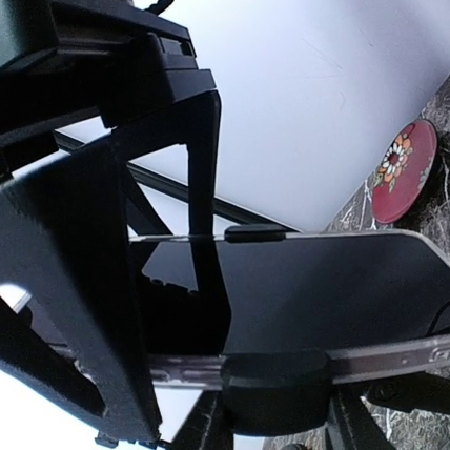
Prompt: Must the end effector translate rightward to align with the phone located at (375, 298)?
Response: Yep

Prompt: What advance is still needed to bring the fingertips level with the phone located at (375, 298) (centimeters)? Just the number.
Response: 2.1

